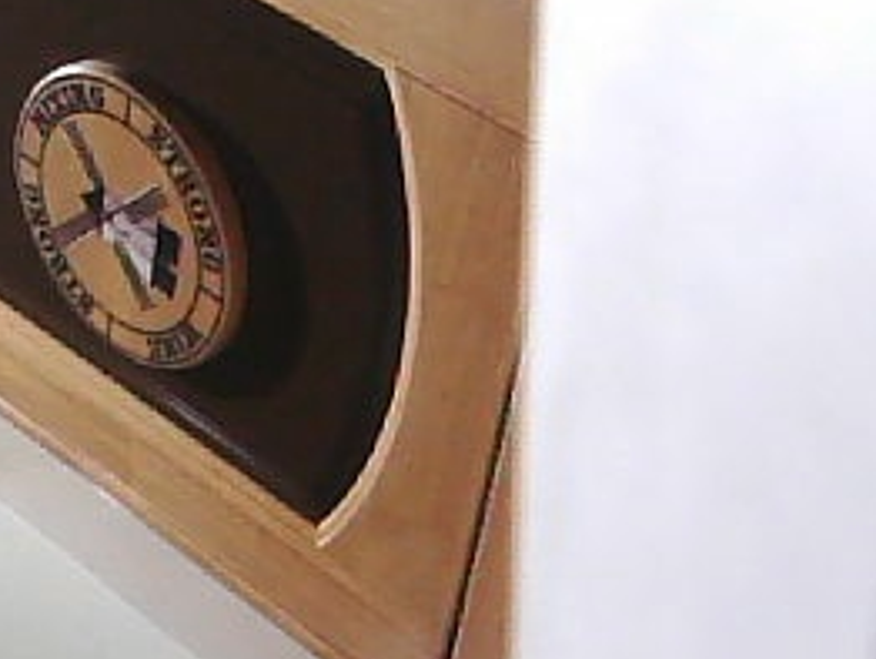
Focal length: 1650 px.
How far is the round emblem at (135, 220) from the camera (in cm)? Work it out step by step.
Real size ≈ 16.9 cm
Edges: (54, 71), (210, 356)
Size in pixels = √((210 - 54)² + (356 - 71)²) = 325 px
Depth = focal length · real size / size in pixels = 1650 · 16.9 / 325 = 85.8 cm
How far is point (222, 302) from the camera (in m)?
0.864
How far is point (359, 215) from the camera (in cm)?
77.8
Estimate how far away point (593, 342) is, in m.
0.059
